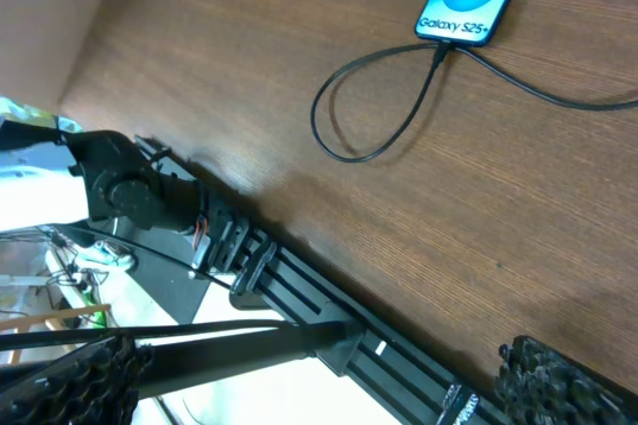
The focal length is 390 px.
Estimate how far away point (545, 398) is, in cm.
7.9
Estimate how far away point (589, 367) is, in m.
0.27
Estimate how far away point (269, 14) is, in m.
0.50
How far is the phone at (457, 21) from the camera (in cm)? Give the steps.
Physical size: about 7.4 cm
Opposite edges: (417, 21), (498, 21)
Size in the image = 498 - 417 = 81 px
Distance = focal length * physical size / size in the image = 390 * 7.4 / 81 = 35.6 cm
